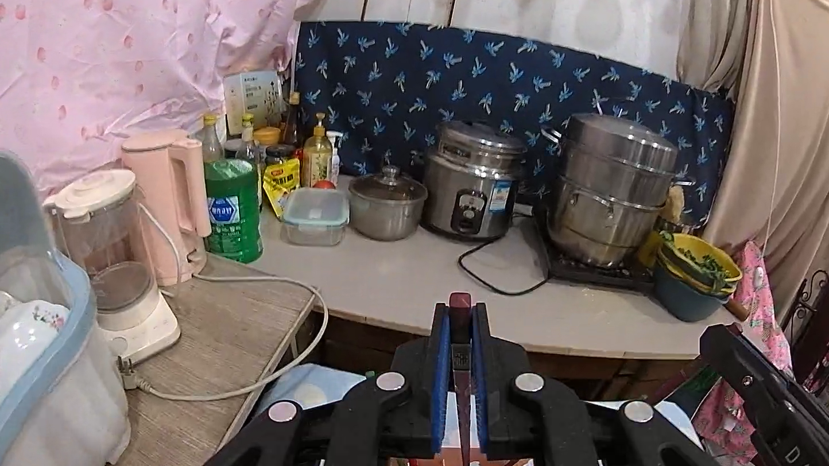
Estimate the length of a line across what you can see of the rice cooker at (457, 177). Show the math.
True size ≈ 22.2 cm
Endpoints: (425, 170), (516, 192)
Size in the image = √((516 − 425)² + (192 − 170)²) = 94 px
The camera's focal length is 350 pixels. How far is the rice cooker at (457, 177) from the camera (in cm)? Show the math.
Depth = focal length × true size ÷ size in the image = 350 × 22.2 ÷ 94 = 82.7 cm
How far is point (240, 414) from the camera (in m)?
0.304
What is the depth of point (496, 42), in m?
0.907
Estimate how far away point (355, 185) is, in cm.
78.9
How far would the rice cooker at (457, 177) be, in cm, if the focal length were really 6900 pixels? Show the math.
Depth = focal length × true size ÷ size in the image = 6900 × 22.2 ÷ 94 = 1629.6 cm
